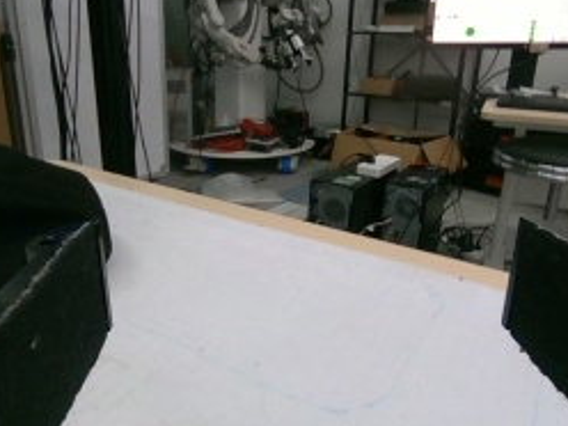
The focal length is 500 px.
Pixel (161,117) or pixel (500,397): which one is nearer the camera?
pixel (500,397)
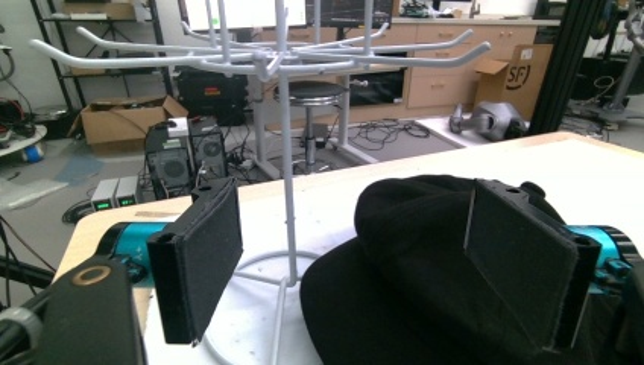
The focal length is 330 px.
Pixel (587,82) or pixel (286,152): which one is nearer the camera?
pixel (286,152)
